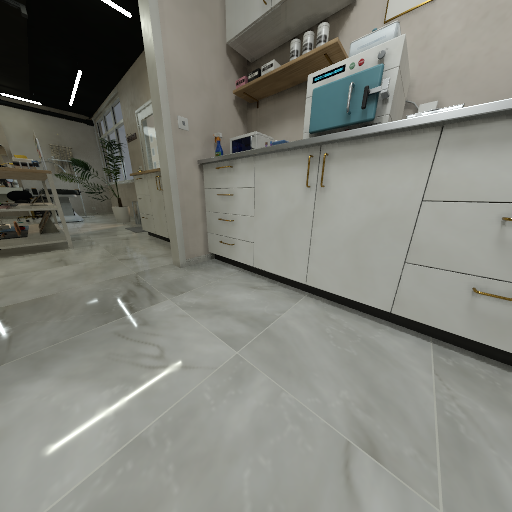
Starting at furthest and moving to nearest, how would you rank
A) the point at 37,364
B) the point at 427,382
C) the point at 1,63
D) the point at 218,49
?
the point at 1,63 → the point at 218,49 → the point at 37,364 → the point at 427,382

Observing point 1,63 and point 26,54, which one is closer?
point 26,54

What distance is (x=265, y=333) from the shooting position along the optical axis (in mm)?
880

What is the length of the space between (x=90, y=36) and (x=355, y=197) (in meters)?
4.296

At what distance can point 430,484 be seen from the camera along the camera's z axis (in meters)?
0.422

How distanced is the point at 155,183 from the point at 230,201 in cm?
138.7

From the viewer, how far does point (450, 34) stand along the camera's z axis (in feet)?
3.110

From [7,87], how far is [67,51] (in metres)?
2.459

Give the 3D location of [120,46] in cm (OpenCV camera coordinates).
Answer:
(-202.0, -312.3, 273.5)

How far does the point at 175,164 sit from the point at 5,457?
61.10 inches

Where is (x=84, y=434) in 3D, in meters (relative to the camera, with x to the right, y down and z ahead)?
(-0.468, 0.487, 0.500)

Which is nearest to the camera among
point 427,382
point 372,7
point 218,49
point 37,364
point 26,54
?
point 427,382

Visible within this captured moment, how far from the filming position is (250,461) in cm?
45.4

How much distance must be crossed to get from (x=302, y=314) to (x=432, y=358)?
0.548 meters

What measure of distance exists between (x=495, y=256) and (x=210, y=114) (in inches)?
76.94

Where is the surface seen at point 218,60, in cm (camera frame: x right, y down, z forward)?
(-31.0, -161.7, 151.8)

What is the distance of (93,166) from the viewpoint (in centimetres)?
544.2

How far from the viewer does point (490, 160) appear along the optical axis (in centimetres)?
60.8

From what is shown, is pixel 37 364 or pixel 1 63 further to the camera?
pixel 1 63

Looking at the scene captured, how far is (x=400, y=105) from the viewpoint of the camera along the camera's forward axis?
3.275 ft

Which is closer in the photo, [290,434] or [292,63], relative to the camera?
[290,434]

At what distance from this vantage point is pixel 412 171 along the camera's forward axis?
28.99 inches

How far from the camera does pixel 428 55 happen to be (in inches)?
39.78
